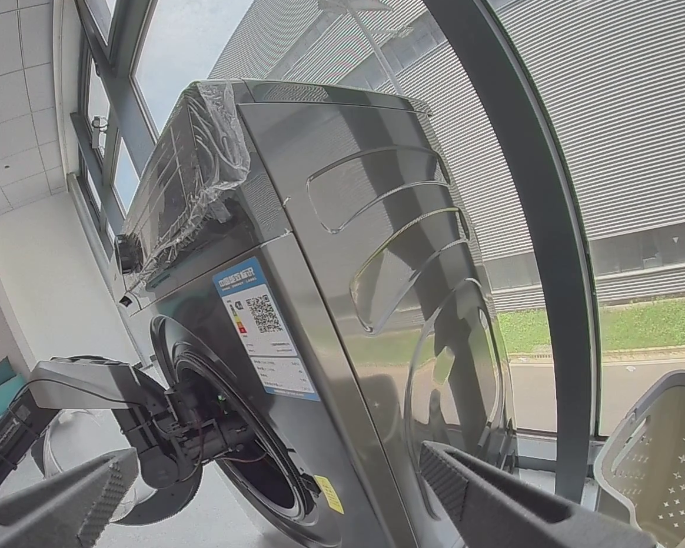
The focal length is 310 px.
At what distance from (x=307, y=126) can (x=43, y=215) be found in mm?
5017

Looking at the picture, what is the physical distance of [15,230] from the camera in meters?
2.685

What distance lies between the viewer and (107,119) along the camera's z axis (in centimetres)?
172.3

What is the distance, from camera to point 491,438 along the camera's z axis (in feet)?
1.404

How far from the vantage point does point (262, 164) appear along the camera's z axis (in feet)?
0.645

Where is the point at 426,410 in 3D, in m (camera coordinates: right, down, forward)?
(0.087, 0.133, 0.289)

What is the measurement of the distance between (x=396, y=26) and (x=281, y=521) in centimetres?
103.4

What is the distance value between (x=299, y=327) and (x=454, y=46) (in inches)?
18.36

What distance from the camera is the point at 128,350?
3609 mm

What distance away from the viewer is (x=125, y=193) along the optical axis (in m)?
2.311

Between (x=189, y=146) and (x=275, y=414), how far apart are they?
23.5 centimetres

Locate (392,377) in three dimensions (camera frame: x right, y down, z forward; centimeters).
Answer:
(4.4, 8.7, 25.4)

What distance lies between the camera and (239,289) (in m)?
0.215

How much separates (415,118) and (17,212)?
5.128 meters

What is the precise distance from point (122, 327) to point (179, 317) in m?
4.457

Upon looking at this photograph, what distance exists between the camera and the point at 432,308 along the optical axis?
32.7cm

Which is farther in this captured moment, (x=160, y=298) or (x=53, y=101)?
(x=53, y=101)

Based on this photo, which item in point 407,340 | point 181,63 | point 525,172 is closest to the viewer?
point 407,340

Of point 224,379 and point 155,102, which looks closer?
point 224,379

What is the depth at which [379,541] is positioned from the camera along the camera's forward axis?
23.8 cm

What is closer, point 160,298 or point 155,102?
point 160,298

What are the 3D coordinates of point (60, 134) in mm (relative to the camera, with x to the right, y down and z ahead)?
(-3010, -1658, 2327)

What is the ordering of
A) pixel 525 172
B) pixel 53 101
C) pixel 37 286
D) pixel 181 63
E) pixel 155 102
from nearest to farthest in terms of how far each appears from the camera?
pixel 525 172 → pixel 181 63 → pixel 155 102 → pixel 53 101 → pixel 37 286
